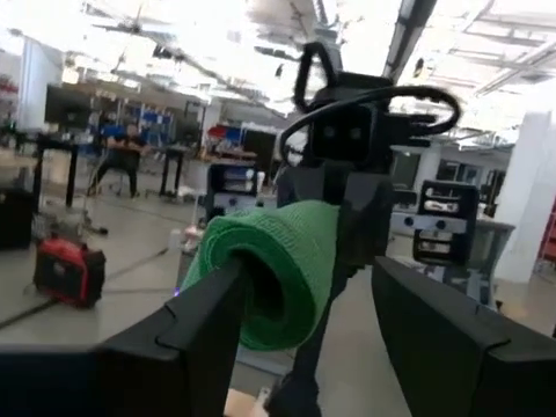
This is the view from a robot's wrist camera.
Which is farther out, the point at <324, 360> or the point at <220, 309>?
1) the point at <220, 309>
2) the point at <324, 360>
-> 2)
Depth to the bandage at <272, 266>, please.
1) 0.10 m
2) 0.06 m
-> 1)
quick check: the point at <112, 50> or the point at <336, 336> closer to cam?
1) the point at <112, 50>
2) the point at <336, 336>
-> 2)
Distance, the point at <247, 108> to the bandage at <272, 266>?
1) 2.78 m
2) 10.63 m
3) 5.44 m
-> 3)
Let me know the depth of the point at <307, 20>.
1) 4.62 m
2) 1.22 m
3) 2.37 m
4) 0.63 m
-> 1)
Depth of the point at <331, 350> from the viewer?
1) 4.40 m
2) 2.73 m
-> 2)
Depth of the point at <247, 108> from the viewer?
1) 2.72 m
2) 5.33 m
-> 2)
